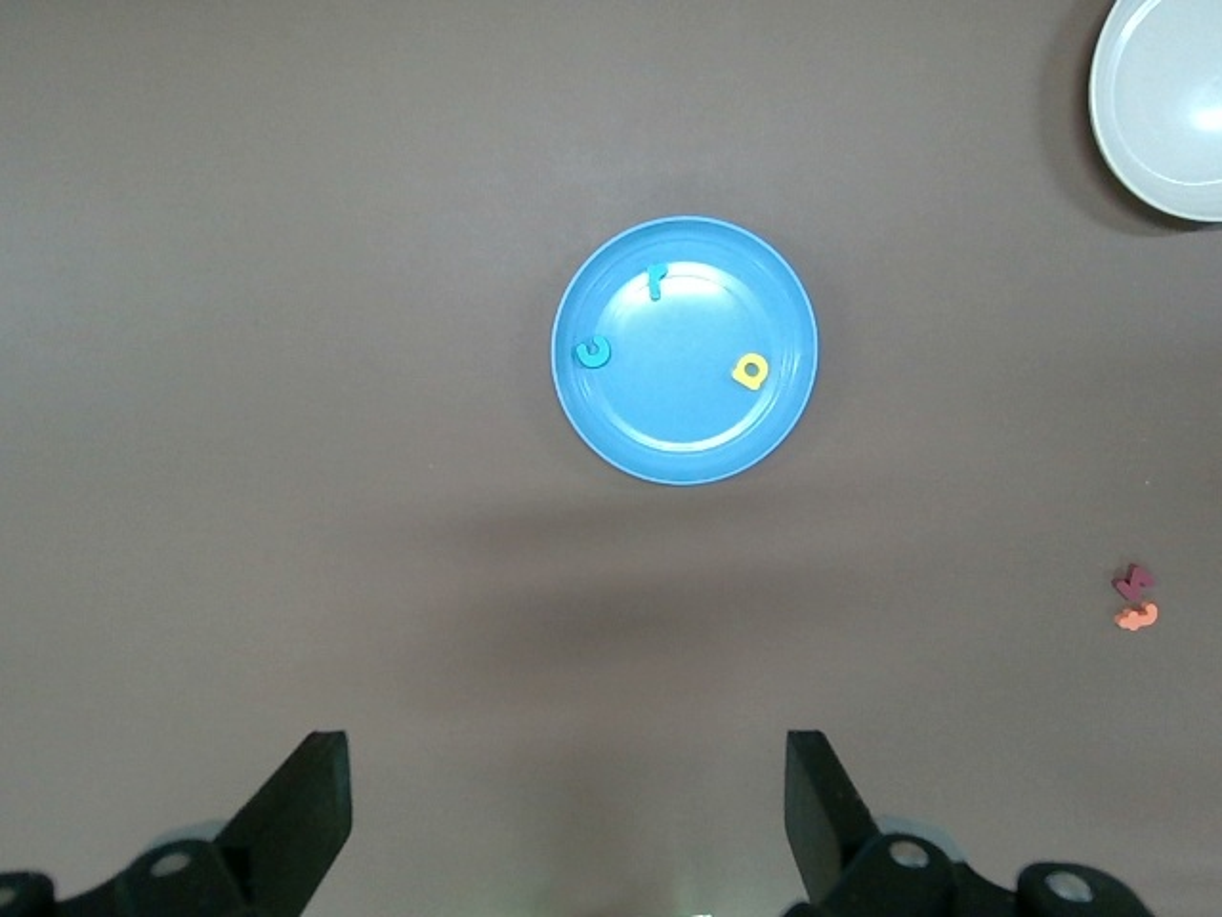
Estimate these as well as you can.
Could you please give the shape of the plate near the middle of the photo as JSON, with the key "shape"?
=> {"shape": "round"}
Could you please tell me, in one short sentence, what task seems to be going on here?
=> The gripper seems to be moving small letter-like pieces onto or off a plate.
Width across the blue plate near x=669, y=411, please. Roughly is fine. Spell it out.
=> one hundred ninety-eight millimetres
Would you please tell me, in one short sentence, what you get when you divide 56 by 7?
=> Dividing 56 by 7 gives 8.
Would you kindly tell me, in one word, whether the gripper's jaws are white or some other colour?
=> Black
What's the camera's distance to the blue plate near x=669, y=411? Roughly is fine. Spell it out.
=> five hundred seventy-six millimetres
